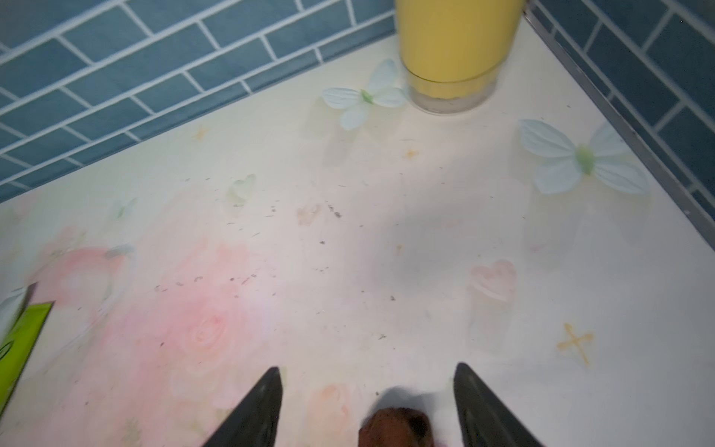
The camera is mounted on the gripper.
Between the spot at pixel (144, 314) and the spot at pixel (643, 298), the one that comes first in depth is the spot at pixel (643, 298).
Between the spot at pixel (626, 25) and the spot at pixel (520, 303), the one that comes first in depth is the spot at pixel (520, 303).
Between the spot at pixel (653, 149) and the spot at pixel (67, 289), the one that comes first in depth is the spot at pixel (653, 149).
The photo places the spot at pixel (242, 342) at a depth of 254 mm.
